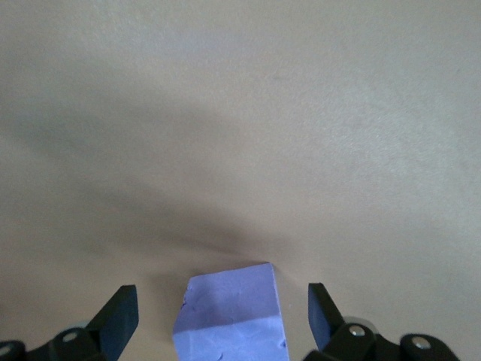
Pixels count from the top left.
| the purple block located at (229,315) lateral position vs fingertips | Right by 4 mm. |
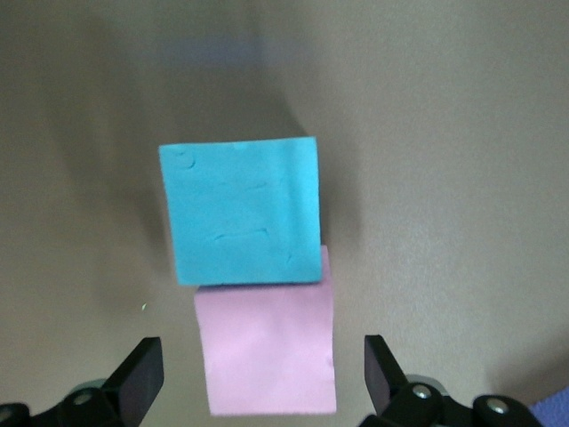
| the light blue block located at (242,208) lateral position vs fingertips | Left by 7 mm. |
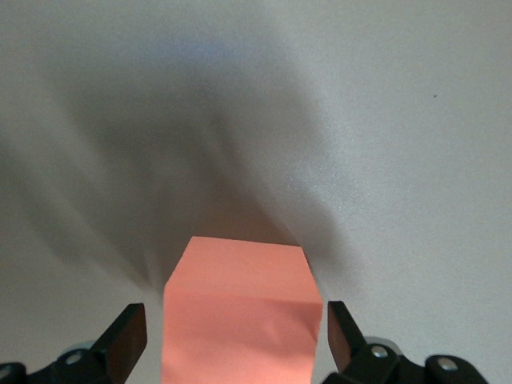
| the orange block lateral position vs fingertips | Right by 3 mm. |
